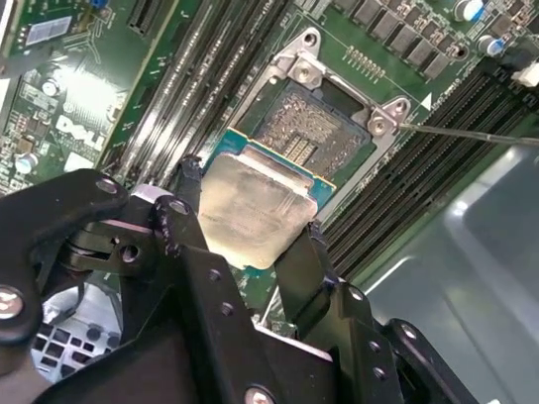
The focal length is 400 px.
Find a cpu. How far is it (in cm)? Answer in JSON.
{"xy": [257, 208], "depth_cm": 14.2}
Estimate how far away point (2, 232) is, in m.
0.073
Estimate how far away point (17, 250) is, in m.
0.071
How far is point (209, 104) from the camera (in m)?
0.191
